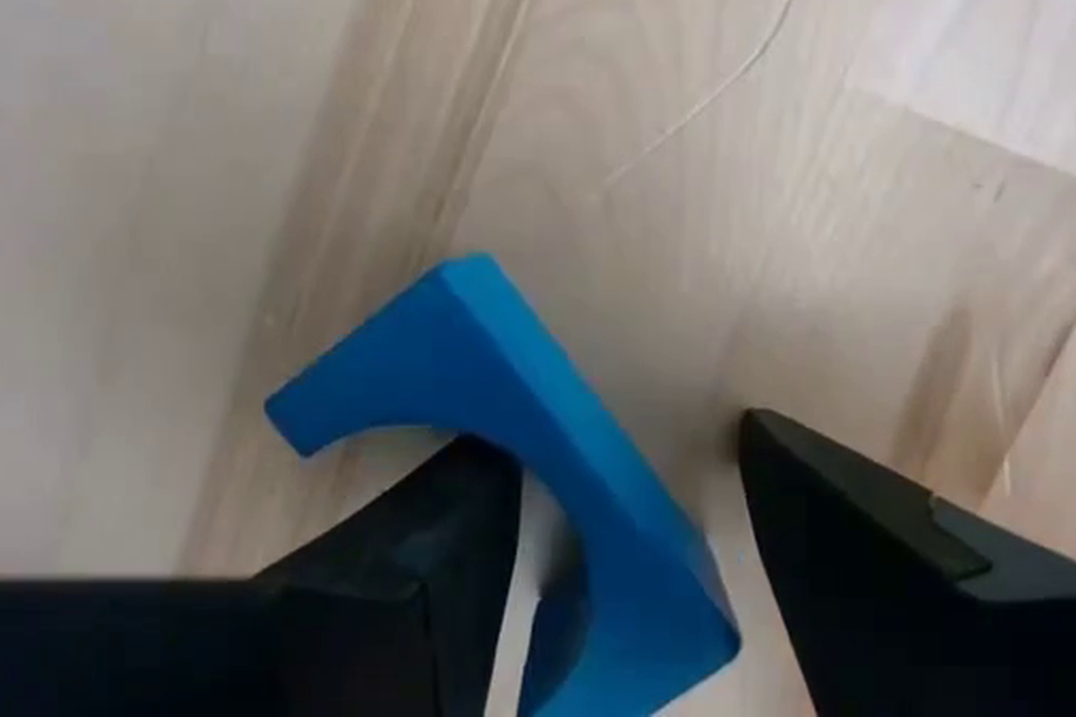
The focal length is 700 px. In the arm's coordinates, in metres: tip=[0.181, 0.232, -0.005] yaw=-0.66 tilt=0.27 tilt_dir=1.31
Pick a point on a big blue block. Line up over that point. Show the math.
Big blue block: pixel (451, 364)
Where the gripper would land: (634, 456)
Offset right in the image ≈ -0.023 m
Offset up in the image ≈ 0.017 m
Image right, in the arm's axes = (cos(yaw), sin(yaw)) = (cos(-0.66), sin(-0.66)) = (0.790, -0.613)
Image up, in the arm's axes = (-sin(yaw), cos(yaw)) = (0.613, 0.790)
Move = offset right * image right + offset up * image up = -0.023 * (0.790, -0.613) + 0.017 * (0.613, 0.790) = (-0.008, 0.028) m
New position = tip + move = (0.181, 0.232) + (-0.008, 0.028) = (0.173, 0.260) m
Length of the move = sqrt((-0.008)^2 + 0.028^2) = 0.029 m
Lined up already (within 0.02 m)? 0.029 >= 0.02, so no
